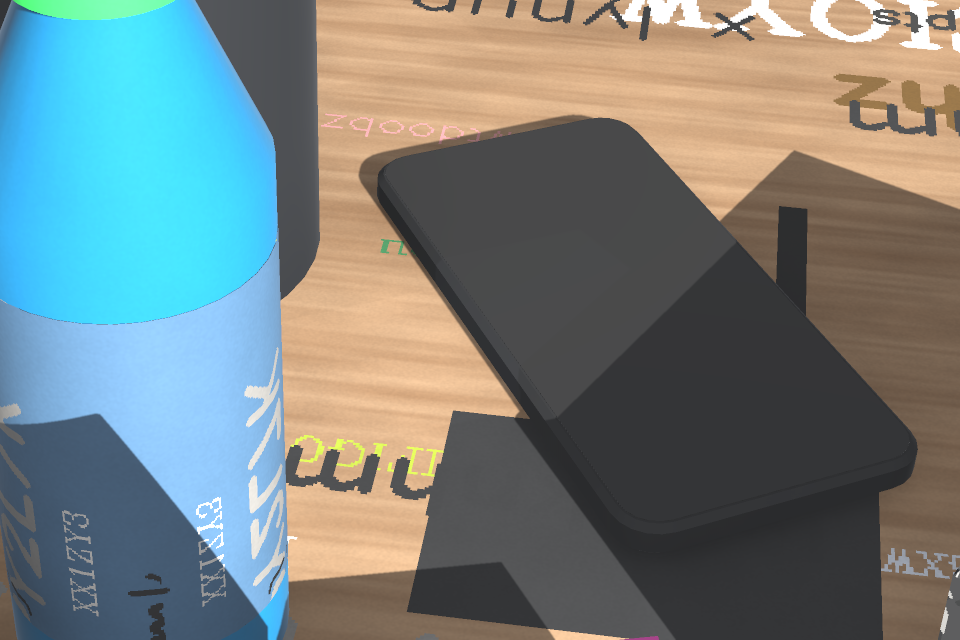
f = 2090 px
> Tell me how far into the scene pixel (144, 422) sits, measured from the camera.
About 34.1 centimetres.
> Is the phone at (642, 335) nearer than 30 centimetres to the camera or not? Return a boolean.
False
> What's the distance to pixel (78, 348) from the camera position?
About 33.1 centimetres.
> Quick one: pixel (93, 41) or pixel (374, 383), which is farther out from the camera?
Pixel (374, 383).
